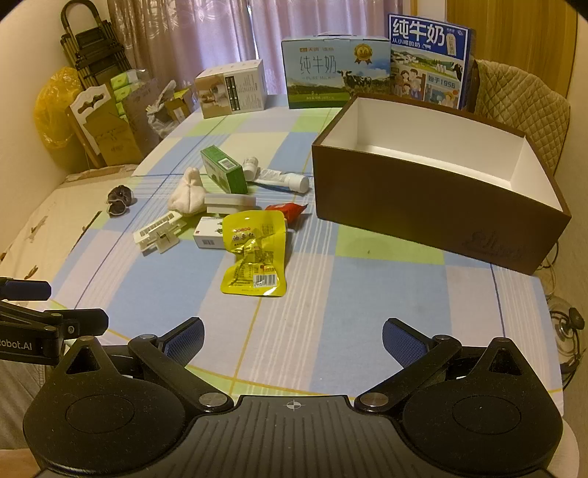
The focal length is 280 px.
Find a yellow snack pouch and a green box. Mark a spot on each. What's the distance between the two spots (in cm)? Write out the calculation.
Yellow snack pouch: pixel (254, 236), depth ≈ 33.7 cm
Green box: pixel (223, 170), depth ≈ 41.5 cm
Offset across the image ≈ 12.9 cm
Depth offset = 41.5 - 33.7 = 7.8 cm
Straight-line distance = √(offset across the image² + depth offset²) = √(12.9² + 7.8²) = 15.1 cm
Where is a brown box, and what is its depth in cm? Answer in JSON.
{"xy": [425, 173], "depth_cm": 26.9}
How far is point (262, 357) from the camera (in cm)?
27.3
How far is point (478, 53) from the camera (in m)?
0.50
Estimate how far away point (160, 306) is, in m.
0.32
